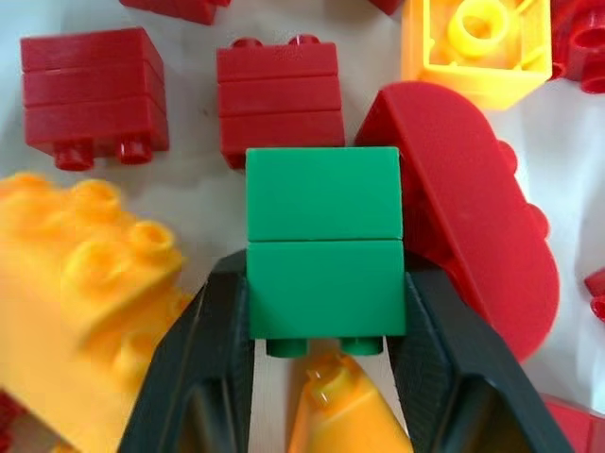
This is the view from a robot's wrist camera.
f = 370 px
Let me know the depth of the point at (x=401, y=247).
=> 76 millimeters
Let me know the depth of the rounded red brick at (x=468, y=199).
=> 83 millimeters
Let me know the depth of the yellow-orange brick at (x=90, y=275).
=> 75 millimeters
Let me know the depth of the point at (x=329, y=200).
=> 77 millimeters
Let me know the depth of the point at (x=408, y=108).
=> 85 millimeters
Let me know the depth of the point at (x=221, y=62).
=> 97 millimeters
What's the camera depth reading for the point at (x=419, y=210)?
=> 88 millimeters
